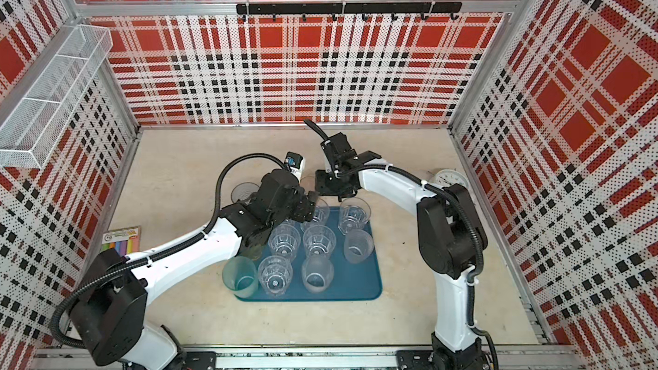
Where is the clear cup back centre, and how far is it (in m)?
(318, 242), 0.929 m
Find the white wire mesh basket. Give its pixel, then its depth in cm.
(25, 139), 69.2 cm
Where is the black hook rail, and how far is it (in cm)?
(303, 9), 89.3 cm
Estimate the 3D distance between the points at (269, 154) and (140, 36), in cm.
58.6
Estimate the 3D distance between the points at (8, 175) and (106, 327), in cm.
48.2
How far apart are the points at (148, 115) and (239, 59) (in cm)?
41.7
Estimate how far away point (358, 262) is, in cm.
90.4
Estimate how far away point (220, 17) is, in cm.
95.9
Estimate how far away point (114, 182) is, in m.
1.145
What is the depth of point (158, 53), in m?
1.048
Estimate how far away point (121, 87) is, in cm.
113.5
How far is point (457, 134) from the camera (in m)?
1.254
